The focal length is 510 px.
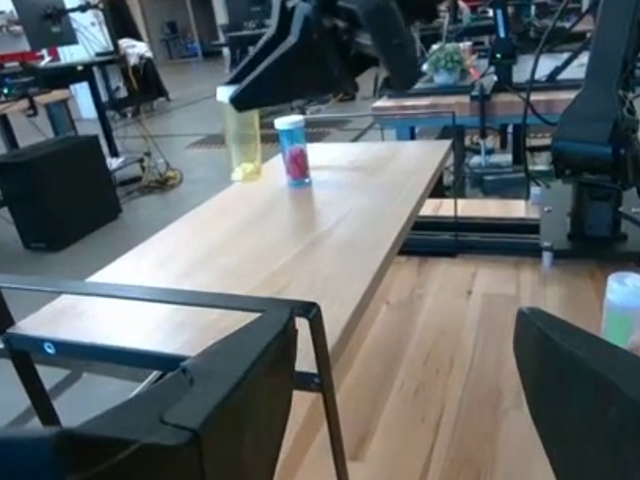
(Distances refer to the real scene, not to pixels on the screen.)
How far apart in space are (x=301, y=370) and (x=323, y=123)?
4.191m

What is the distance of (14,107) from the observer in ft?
10.452

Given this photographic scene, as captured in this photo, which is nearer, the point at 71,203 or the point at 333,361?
the point at 333,361

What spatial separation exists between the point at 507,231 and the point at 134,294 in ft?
1.618

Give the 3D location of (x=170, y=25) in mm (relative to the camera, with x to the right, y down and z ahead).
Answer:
(-1379, -1995, 4881)

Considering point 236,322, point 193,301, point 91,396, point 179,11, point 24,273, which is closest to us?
point 193,301

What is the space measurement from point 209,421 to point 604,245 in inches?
22.61

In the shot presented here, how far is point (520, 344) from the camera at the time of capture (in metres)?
0.100

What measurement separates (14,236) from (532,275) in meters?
3.493

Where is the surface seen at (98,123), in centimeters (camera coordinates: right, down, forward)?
(-168.9, -89.7, 407.5)

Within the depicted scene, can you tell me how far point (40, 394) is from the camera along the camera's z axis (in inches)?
12.48

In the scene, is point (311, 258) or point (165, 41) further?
point (165, 41)

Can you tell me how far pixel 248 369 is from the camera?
75 mm

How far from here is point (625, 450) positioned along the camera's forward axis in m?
0.066

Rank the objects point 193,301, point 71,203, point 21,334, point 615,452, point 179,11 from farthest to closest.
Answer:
point 179,11 → point 71,203 → point 21,334 → point 193,301 → point 615,452

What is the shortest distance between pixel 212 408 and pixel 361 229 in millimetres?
299

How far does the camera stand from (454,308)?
50.6cm

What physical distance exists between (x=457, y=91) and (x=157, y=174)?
2.719 m

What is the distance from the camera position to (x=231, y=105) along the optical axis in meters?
0.319

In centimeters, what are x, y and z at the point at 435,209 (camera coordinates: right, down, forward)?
(16.7, -4.4, 71.8)

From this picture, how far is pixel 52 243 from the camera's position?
296.8 cm

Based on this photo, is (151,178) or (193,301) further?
(151,178)

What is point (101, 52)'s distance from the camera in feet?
13.269
